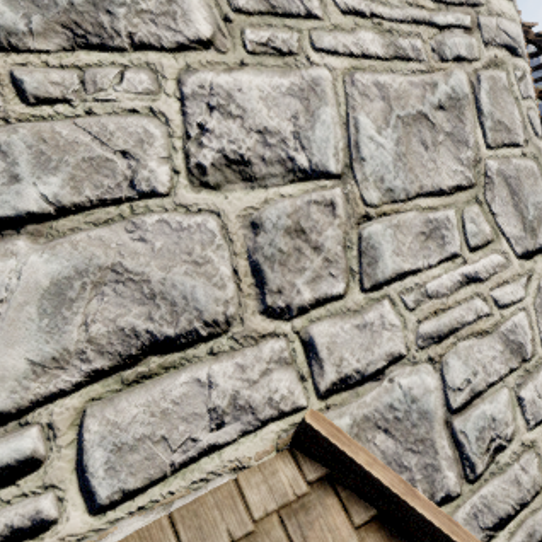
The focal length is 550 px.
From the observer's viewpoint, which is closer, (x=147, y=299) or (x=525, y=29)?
(x=147, y=299)

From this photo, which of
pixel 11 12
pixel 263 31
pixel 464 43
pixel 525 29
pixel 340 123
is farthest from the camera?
pixel 525 29

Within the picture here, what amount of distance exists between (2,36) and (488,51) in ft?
9.85

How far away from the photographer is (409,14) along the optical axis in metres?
3.06

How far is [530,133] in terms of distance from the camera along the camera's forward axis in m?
3.75

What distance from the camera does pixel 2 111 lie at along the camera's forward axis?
1964 millimetres

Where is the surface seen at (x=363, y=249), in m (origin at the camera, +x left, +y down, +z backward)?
(-0.50, -0.12, -2.86)

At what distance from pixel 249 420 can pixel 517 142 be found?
2.66 m

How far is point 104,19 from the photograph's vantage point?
212cm

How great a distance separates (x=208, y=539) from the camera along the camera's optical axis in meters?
2.32

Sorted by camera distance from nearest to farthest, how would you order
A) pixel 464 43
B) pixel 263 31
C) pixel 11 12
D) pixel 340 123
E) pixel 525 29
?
pixel 11 12
pixel 263 31
pixel 340 123
pixel 464 43
pixel 525 29

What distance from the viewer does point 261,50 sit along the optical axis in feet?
8.21

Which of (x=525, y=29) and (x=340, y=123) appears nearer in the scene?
(x=340, y=123)

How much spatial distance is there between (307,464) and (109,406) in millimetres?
911

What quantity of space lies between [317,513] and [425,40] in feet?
8.57

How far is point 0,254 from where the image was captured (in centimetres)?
199

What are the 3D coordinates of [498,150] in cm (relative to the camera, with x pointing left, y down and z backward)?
(-158, -83, -353)

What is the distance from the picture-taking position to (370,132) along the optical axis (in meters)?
2.88

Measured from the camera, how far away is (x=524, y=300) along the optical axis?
12.0 feet

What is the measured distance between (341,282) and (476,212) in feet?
3.98

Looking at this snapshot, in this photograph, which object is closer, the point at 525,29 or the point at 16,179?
the point at 16,179

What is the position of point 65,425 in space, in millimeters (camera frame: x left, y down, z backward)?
(682, 496, -2132)

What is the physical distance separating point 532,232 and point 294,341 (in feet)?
7.06
